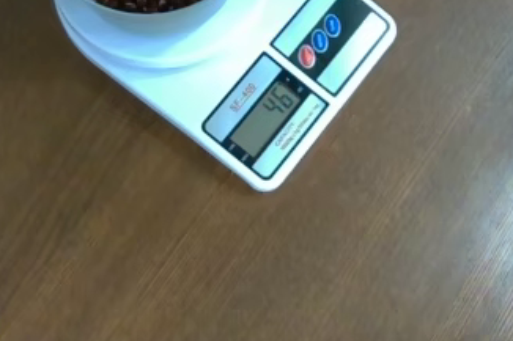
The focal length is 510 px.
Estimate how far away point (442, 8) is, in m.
0.371
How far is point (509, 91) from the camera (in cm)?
35.8
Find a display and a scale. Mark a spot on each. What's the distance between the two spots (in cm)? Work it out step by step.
Display: pixel (277, 104), depth ≈ 33.3 cm
Scale: pixel (249, 80), depth ≈ 33.3 cm
Difference across the image ≈ 2.4 cm
Depth difference = 33.3 - 33.3 = 0.0 cm
Straight-line distance = √(difference across the image² + depth difference²) = √(2.4² + 0.0²) = 2.4 cm
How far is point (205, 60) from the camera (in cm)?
33.1
